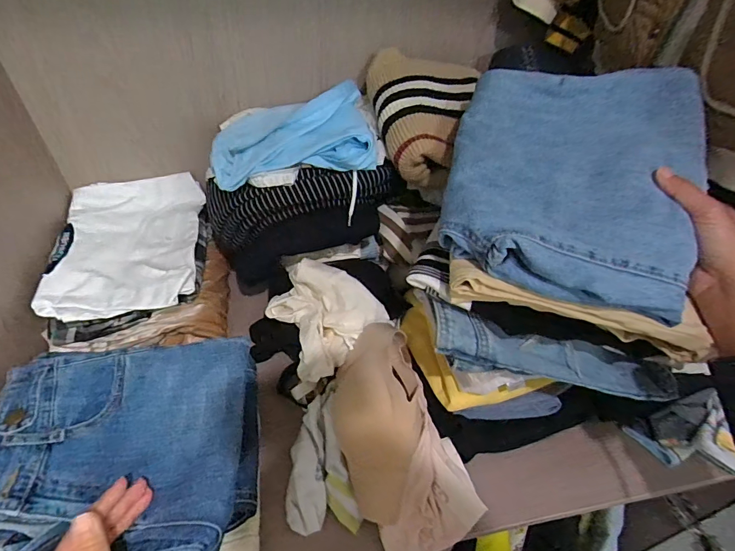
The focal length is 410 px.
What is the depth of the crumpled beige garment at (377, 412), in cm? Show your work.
Edge pixels: (398, 329), (361, 516)
Real span ≈ 21.3 cm
Span in pixels = √((398 - 361)² + (516 - 329)²) = 191 px
Depth = focal length × real span / span in pixels = 410 × 21.3 / 191 = 45.7 cm
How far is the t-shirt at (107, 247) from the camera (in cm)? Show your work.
Edge pixels: (35, 290), (194, 289)
Real span ≈ 23.4 cm
Span in pixels = √((194 - 35)² + (290 - 289)²) = 159 px
Depth = focal length × real span / span in pixels = 410 × 23.4 / 159 = 60.3 cm
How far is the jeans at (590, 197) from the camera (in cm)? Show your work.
Edge pixels: (446, 189), (706, 189)
Real span ≈ 24.0 cm
Span in pixels = 706 - 446 = 260 px
Depth = focal length × real span / span in pixels = 410 × 24.0 / 260 = 37.8 cm
